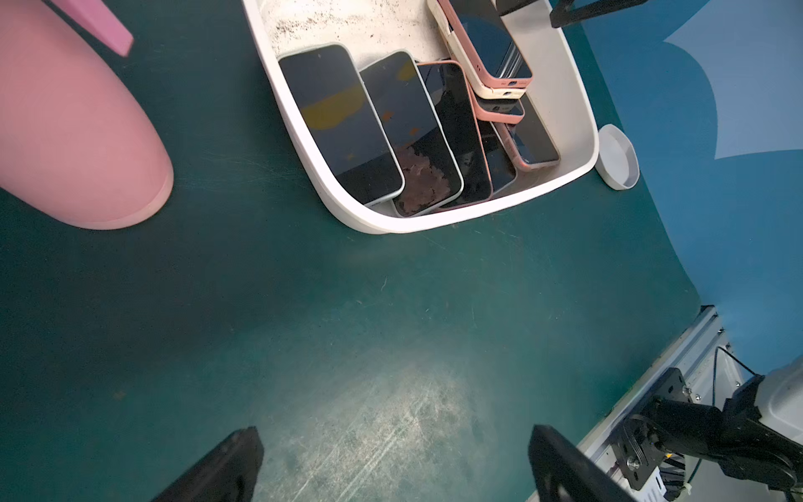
Quick sanity check: is the top pink-cased phone located at x=492, y=82 closer than 0.2m to the end effector tips?
A: No
B: Yes
A
How far laterally do the gripper fingers have to travel to be aligned with the pink spray bottle located at x=85, y=161?
A: 0.153m right
B: 0.153m left
B
How far must I push the gripper forward so the fingertips line up with the pink spray bottle located at x=85, y=161?
A: 0.083m
B: 0.124m
A
